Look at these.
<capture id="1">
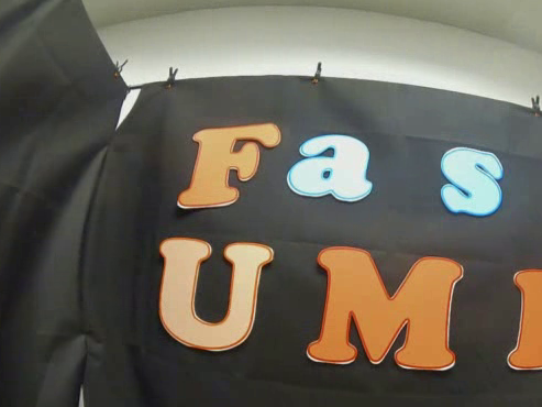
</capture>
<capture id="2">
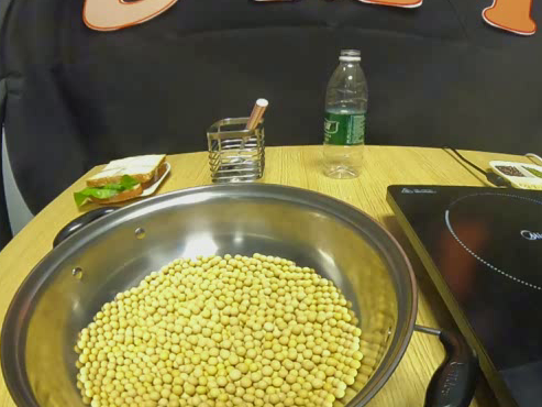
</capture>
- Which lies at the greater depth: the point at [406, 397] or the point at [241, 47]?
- The point at [241, 47]
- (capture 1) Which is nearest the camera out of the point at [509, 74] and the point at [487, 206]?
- The point at [487, 206]
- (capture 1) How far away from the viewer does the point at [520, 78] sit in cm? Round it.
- 125 cm
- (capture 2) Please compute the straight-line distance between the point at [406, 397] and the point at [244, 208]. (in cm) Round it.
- 23 cm
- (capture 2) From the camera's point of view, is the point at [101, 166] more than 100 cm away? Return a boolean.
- False
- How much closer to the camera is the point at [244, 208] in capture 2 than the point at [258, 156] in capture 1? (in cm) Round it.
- 64 cm
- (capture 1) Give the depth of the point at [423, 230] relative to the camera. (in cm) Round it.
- 80 cm
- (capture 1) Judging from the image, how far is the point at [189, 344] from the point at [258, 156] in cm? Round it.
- 59 cm
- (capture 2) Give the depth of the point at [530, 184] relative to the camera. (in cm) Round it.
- 47 cm
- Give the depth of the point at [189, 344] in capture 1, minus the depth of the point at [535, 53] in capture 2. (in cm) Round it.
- 25 cm
